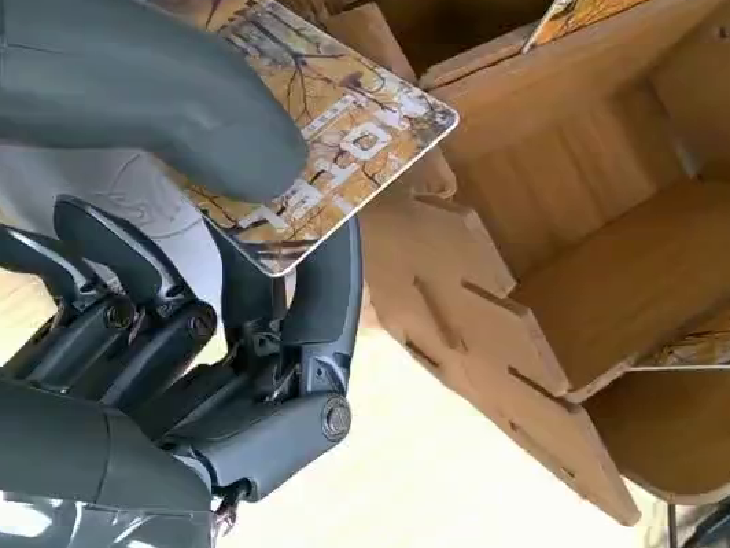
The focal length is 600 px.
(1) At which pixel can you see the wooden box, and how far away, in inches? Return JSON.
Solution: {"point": [590, 300], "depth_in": 6.9}
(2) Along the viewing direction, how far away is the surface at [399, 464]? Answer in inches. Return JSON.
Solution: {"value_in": 11.7}
